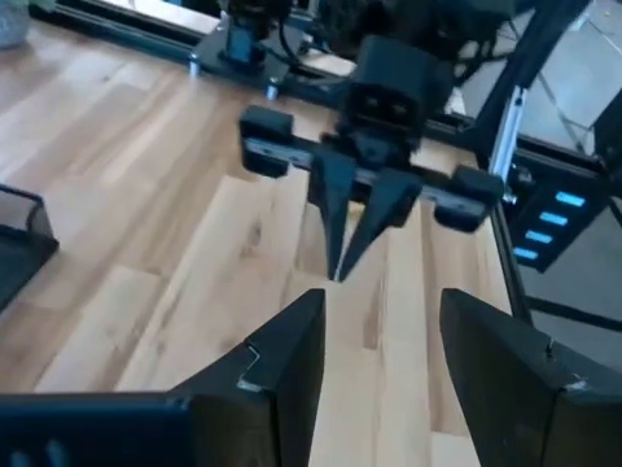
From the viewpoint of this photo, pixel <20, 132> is 44.1 centimetres away.
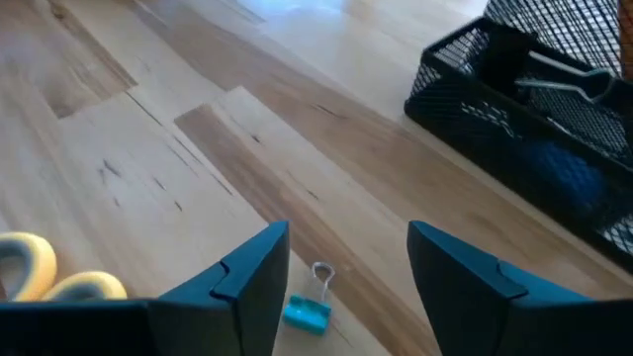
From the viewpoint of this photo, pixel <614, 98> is 14.5 centimetres away.
